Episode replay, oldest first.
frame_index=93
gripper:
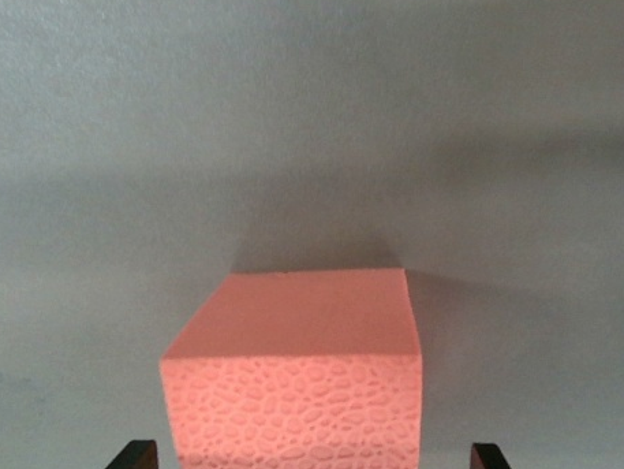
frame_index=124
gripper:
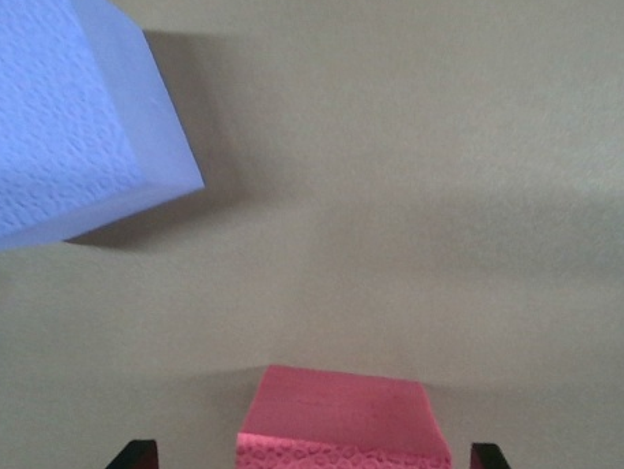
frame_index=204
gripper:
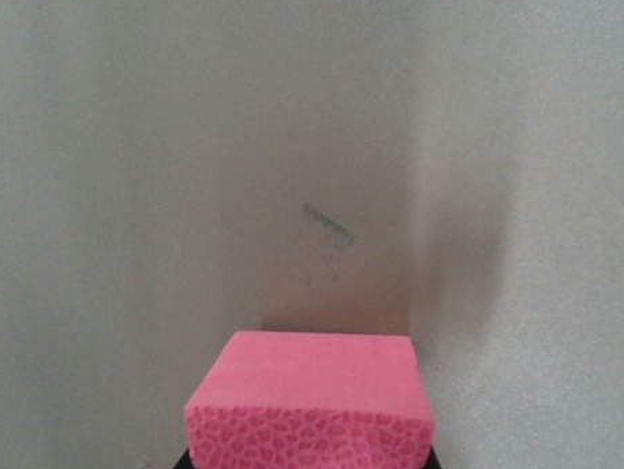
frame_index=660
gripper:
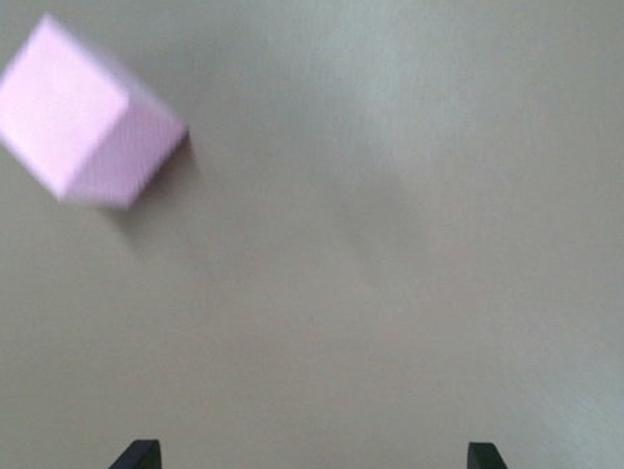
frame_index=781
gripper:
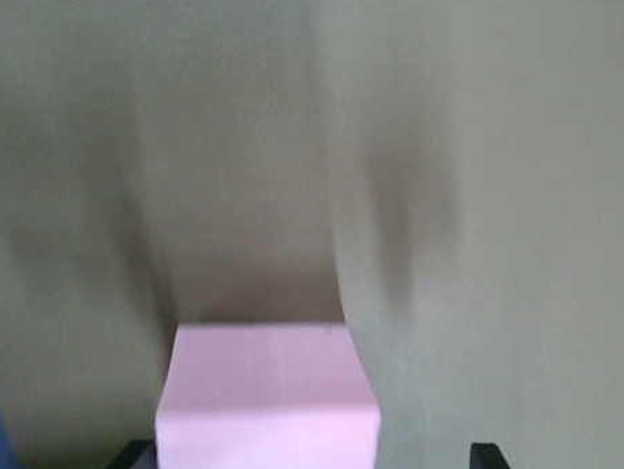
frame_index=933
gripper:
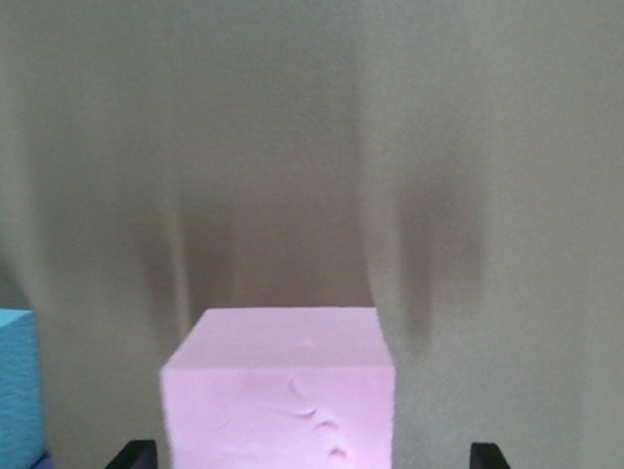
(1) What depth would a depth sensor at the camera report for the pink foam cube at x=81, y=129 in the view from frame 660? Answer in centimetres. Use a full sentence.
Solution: The camera's distance to the pink foam cube at x=81, y=129 in the view from frame 660 comes out to 26.9 centimetres.
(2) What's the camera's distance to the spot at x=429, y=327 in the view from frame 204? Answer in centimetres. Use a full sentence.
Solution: The spot at x=429, y=327 in the view from frame 204 is at a depth of 17.3 centimetres.
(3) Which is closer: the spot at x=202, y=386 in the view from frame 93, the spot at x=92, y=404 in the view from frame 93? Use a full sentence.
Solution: Comparing how far the spot at x=202, y=386 in the view from frame 93 and the spot at x=92, y=404 in the view from frame 93 are from the camera, the nearer is the spot at x=202, y=386 in the view from frame 93.
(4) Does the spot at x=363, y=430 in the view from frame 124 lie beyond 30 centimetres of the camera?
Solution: no
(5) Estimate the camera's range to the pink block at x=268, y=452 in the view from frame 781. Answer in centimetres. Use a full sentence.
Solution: The pink block at x=268, y=452 in the view from frame 781 is at a depth of 14.3 centimetres.
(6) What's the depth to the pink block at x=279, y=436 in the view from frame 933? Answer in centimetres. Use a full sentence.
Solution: The pink block at x=279, y=436 in the view from frame 933 is at a depth of 13.3 centimetres.
